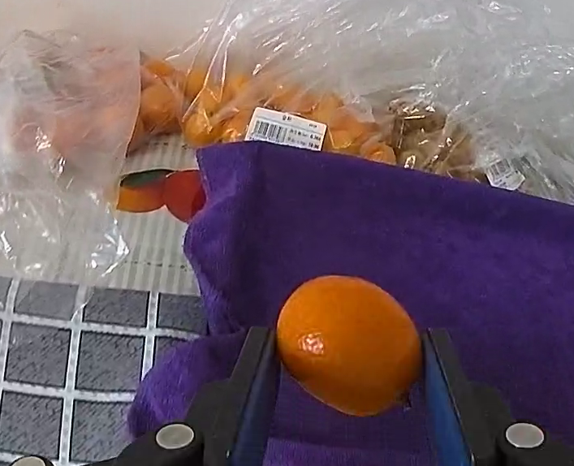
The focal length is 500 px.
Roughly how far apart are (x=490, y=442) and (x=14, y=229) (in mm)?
282

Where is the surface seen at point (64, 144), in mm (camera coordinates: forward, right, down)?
(288, -140, -53)

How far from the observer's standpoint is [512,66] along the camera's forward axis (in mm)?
378

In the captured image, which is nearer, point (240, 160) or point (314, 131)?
point (240, 160)

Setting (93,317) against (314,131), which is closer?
(93,317)

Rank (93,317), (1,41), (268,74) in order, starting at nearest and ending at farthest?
(93,317) → (1,41) → (268,74)

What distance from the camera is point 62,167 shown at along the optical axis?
28.3 centimetres

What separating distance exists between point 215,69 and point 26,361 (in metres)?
0.244

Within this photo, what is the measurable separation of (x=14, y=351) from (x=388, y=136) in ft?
1.012

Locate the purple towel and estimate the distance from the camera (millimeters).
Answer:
(462,293), 315 millimeters

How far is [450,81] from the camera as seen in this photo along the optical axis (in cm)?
39.0

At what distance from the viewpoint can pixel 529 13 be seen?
0.368 m

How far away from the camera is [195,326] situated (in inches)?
10.68

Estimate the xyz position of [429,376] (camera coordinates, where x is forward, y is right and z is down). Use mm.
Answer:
(104, 31, 32)

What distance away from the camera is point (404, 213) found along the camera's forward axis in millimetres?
346

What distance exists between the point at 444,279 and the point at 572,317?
0.102 meters

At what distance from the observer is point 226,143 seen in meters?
0.334

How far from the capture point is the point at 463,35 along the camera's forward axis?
1.228ft
